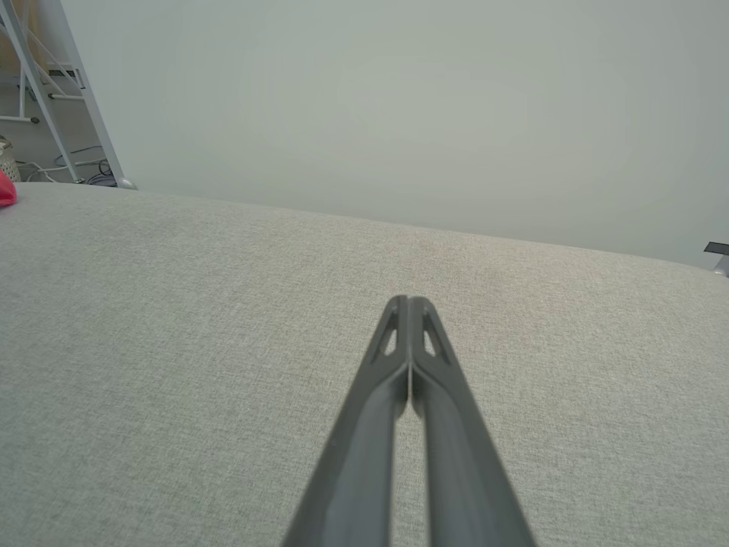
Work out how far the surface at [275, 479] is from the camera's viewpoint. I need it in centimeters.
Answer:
21.1cm or so.
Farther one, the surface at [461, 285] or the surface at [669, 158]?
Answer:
The surface at [669, 158] sits farther back.
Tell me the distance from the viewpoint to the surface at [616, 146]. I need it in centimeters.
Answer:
I'd estimate 52.4cm.
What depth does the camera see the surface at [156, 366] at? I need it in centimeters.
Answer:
Its depth is about 27.1cm.
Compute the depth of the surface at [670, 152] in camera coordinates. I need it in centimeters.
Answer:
50.7cm.
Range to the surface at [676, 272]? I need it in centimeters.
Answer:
Maybe 39.1cm.
